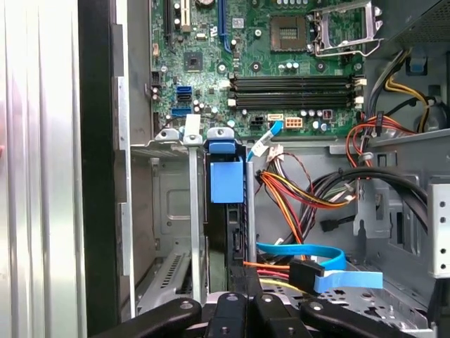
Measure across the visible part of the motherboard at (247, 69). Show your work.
Actual size ~ 24.1 cm
Endpoints: (151, 69), (362, 69)
Size in pixels = 362 - 151 = 211 px
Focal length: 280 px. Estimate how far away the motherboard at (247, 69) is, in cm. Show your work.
Depth = focal length * actual size / size in pixels = 280 * 24.1 / 211 = 32.0 cm
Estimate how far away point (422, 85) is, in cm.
32.9
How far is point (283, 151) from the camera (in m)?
0.329
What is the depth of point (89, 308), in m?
0.161
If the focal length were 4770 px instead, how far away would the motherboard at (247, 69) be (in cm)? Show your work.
Depth = focal length * actual size / size in pixels = 4770 * 24.1 / 211 = 544.8 cm
